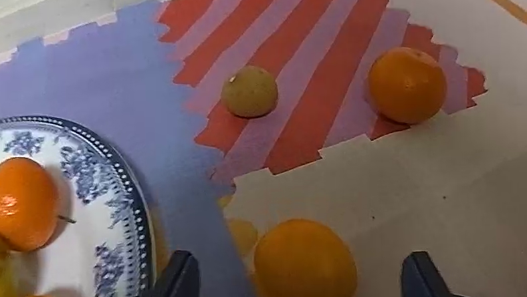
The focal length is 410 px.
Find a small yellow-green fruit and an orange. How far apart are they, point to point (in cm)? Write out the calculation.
Small yellow-green fruit: pixel (250, 92), depth ≈ 20.6 cm
Orange: pixel (304, 268), depth ≈ 13.1 cm
Difference across the image ≈ 7.4 cm
Depth difference = 20.6 - 13.1 = 7.5 cm
Straight-line distance = sqrt(difference across the image^2 + depth difference^2) = sqrt(7.4^2 + 7.5^2) = 10.5 cm
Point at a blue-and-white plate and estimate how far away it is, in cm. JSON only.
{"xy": [104, 168], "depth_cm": 17.9}
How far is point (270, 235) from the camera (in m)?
0.141
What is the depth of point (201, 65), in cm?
25.0
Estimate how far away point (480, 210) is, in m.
0.177
